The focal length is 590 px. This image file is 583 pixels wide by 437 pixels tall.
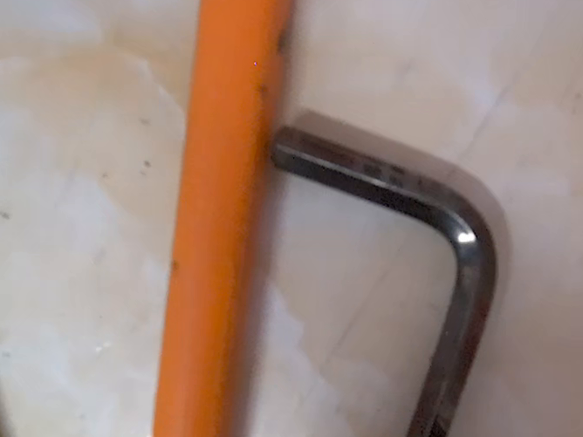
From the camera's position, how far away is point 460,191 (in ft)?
0.28

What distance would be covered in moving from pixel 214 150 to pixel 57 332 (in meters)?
0.04

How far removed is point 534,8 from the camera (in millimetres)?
84

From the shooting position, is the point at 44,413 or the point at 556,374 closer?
the point at 556,374

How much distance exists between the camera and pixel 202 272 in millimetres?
88

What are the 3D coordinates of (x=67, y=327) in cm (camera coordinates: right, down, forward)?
(-3.5, 1.7, 10.1)

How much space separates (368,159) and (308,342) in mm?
28

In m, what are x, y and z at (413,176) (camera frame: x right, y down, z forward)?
(0.018, -0.006, 0.087)

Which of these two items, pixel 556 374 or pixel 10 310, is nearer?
pixel 556 374

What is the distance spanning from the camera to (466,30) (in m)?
0.09

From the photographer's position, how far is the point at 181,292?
8.9 centimetres

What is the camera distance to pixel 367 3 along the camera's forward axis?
90 millimetres

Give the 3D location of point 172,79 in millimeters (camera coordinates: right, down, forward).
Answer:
(-17, -18, 97)

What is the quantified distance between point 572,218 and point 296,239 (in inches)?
1.64

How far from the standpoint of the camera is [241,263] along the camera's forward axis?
91 mm

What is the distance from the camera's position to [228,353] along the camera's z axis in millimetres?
91

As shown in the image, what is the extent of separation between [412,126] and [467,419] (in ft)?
0.14

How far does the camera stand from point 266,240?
9.3 centimetres

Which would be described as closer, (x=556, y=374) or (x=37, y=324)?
(x=556, y=374)

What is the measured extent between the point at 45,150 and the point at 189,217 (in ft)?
0.09

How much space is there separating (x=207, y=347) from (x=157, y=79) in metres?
0.04
